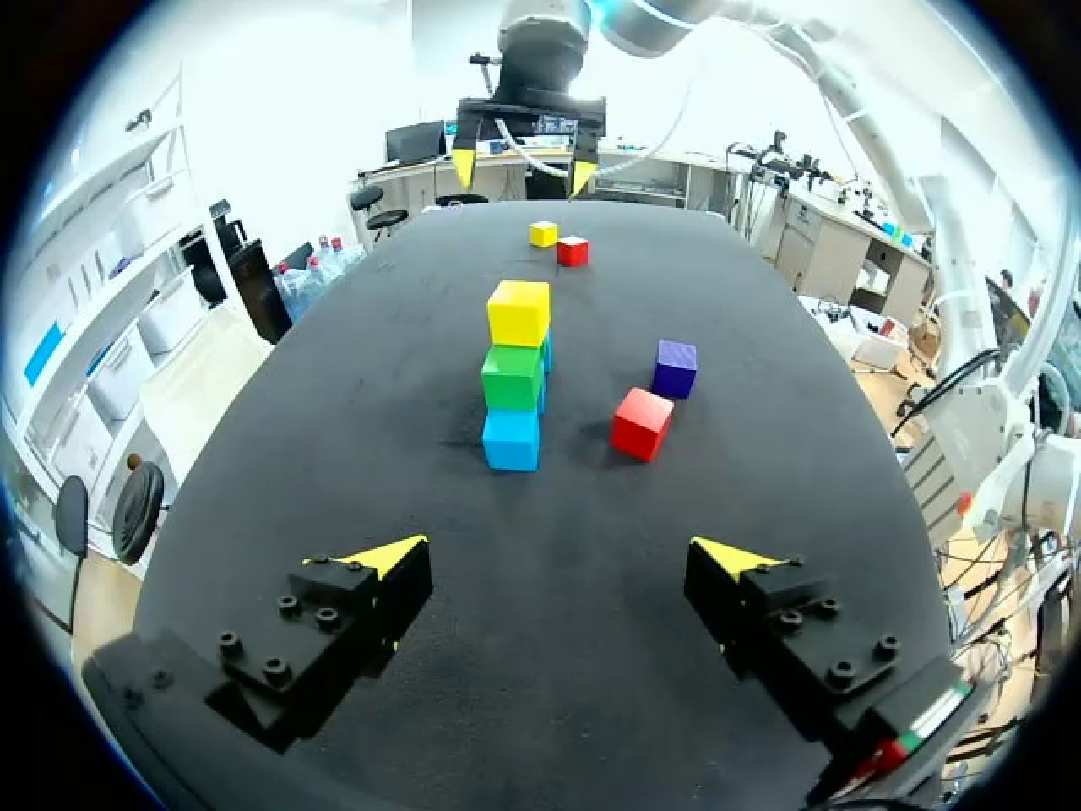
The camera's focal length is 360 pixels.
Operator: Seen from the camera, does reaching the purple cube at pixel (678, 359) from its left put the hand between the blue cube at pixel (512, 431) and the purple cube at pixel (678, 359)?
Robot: Yes
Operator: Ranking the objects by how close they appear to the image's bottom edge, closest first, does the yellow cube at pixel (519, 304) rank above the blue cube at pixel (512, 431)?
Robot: No
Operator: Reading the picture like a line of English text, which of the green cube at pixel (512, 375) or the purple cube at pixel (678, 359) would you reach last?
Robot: The purple cube
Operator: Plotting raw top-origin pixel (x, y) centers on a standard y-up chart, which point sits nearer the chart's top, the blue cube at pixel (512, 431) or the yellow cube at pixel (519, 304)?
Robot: The blue cube
